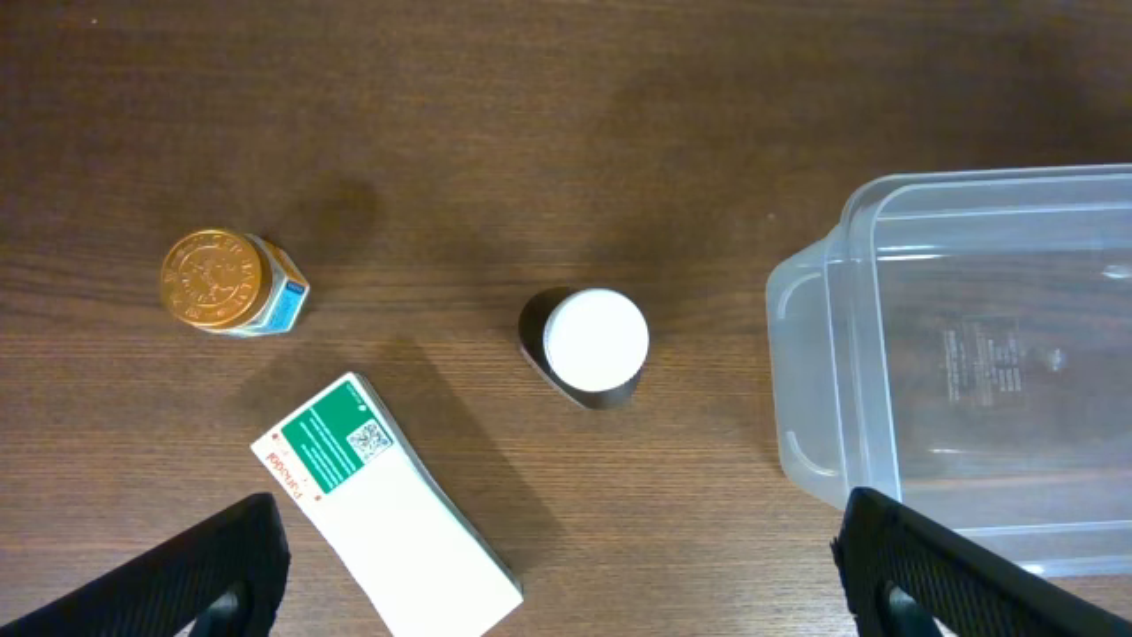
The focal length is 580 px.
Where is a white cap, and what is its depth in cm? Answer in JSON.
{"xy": [595, 335], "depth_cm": 16.3}
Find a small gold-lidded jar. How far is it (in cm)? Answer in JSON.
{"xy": [234, 283], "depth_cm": 21.9}
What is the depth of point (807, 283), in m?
0.29
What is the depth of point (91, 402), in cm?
26.0
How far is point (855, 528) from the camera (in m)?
0.09
